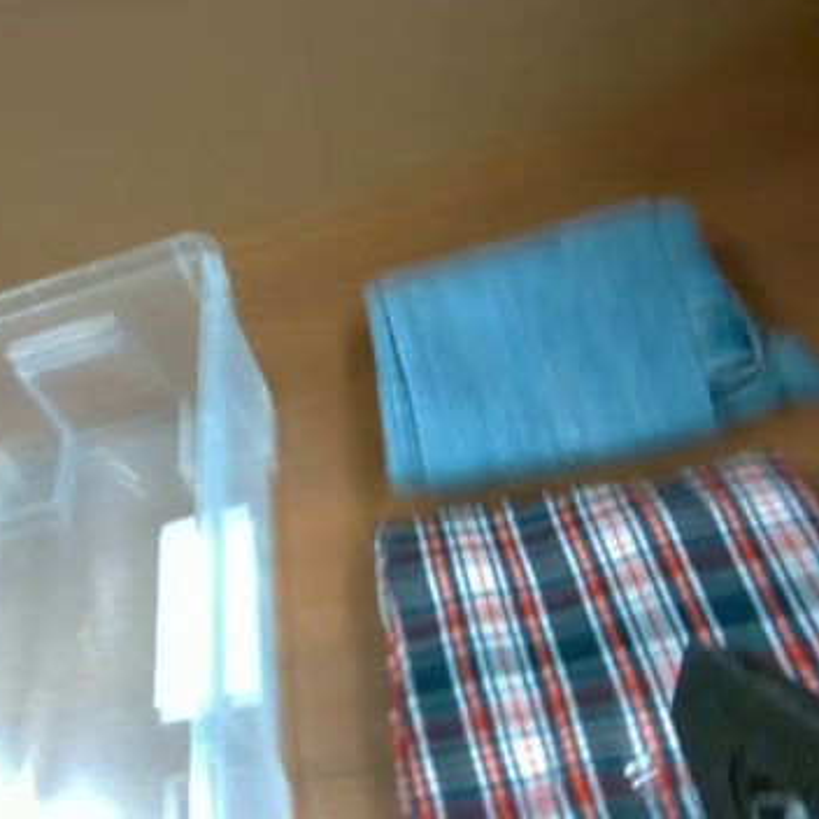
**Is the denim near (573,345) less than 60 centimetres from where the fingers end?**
yes

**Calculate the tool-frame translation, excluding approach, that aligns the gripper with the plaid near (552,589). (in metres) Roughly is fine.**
The in-plane displacement from the gripper axis to the plaid near (552,589) amounts to 0.11 metres to the right and 0.18 metres down.

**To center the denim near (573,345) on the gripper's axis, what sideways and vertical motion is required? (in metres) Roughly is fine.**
To line the gripper up with the denim near (573,345) in its own frame, it should move 0.15 metres to the right and 0.10 metres down.

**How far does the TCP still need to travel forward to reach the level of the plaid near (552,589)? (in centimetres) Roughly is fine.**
The plaid near (552,589): 24 centimetres.

